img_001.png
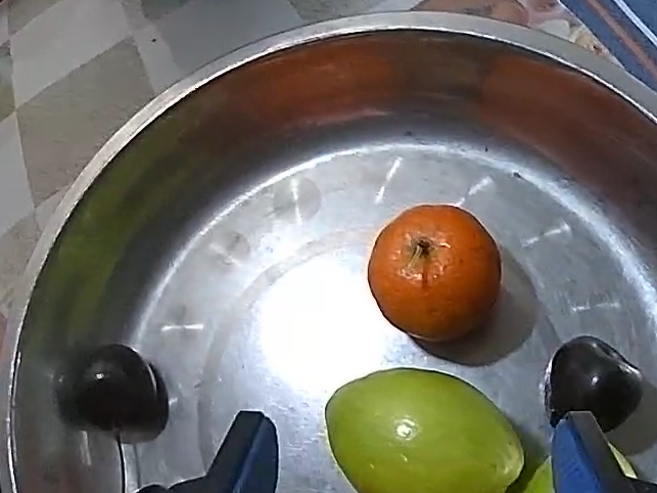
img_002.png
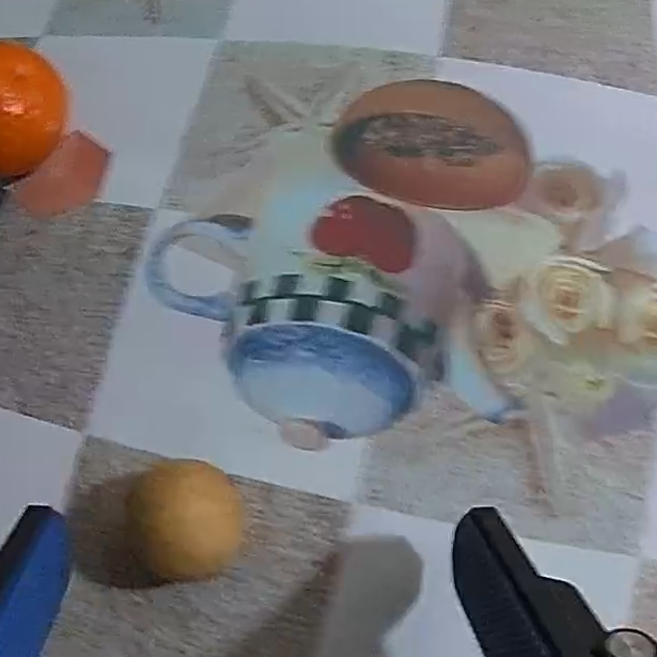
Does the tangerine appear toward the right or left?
left
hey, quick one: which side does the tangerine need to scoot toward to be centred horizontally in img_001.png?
left
